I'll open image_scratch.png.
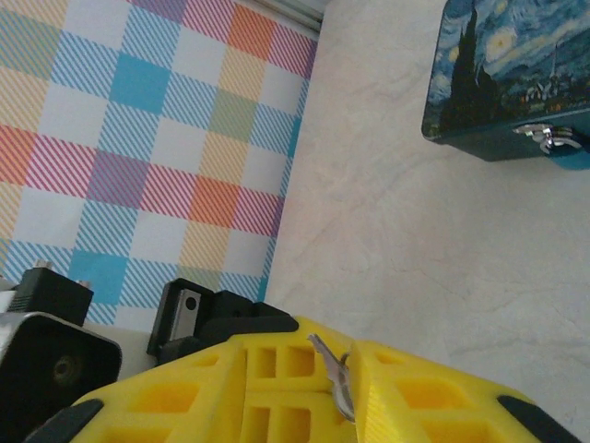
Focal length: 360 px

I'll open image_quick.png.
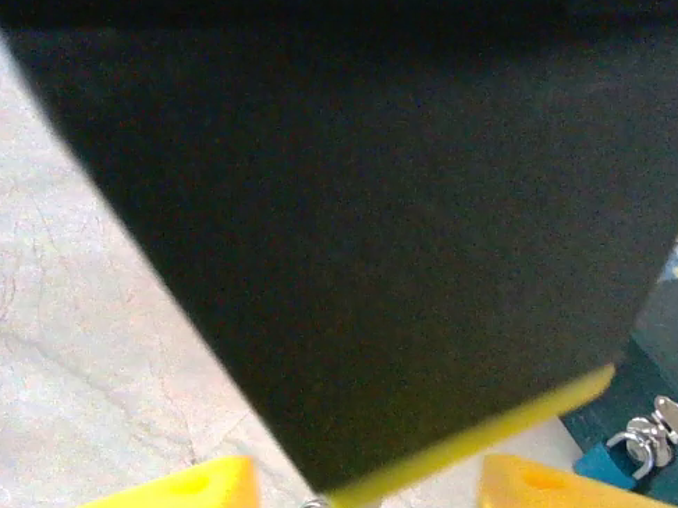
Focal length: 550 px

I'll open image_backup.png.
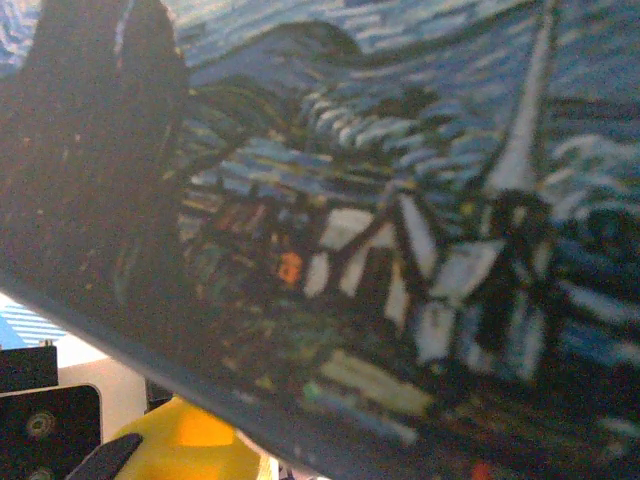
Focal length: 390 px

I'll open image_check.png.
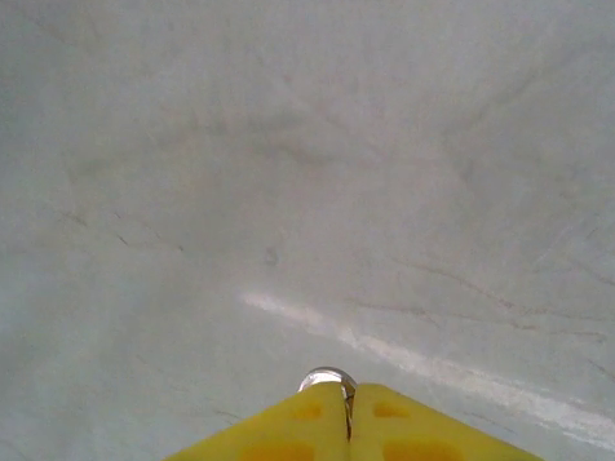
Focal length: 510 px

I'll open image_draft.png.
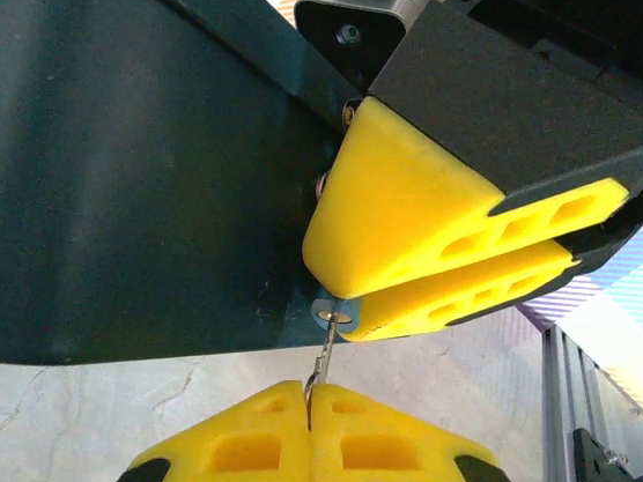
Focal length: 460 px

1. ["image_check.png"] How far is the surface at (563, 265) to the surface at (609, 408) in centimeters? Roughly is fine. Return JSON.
{"value_cm": 5}
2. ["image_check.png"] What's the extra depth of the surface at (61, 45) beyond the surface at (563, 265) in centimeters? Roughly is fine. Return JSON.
{"value_cm": 6}
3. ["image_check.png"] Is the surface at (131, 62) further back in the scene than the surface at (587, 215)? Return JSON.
{"value": true}
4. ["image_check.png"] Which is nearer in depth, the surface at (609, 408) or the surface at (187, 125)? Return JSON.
{"value": "surface at (609, 408)"}
